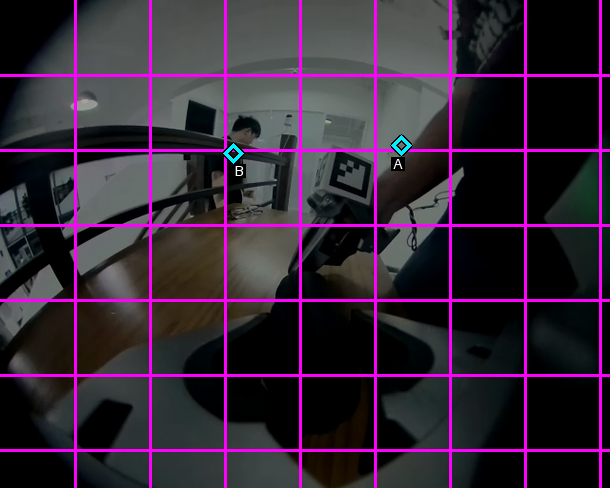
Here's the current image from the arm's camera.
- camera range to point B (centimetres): 61
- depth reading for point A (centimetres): 134
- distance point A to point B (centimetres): 181
